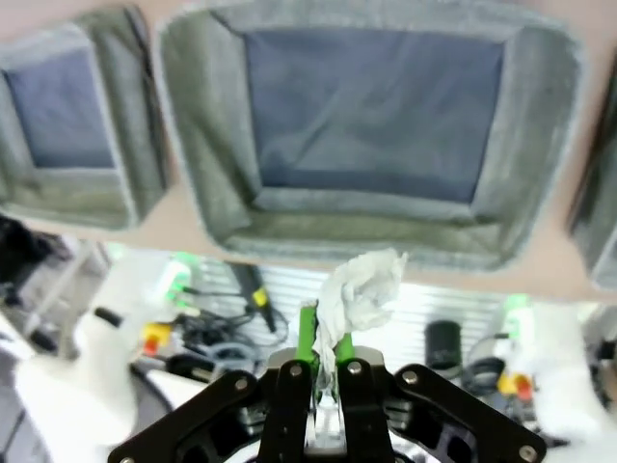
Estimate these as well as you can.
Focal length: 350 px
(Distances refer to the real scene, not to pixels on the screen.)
### Between the spot at pixel 49,405 and the spot at pixel 606,267, what's the distance?
About 76.0 cm

### What is the depth value of the spot at pixel 503,372?
About 67.6 cm

### Say the depth of the spot at pixel 39,235.
About 201.2 cm

### Camera-to-spot at pixel 461,218 range?
About 32.4 cm

### Can you tell how far the spot at pixel 193,346 is from the camera?
About 89.0 cm

### what depth is the spot at pixel 49,405 at
About 40.9 cm

### Distance between the spot at pixel 39,235 and the spot at pixel 578,65 please
About 278.4 cm

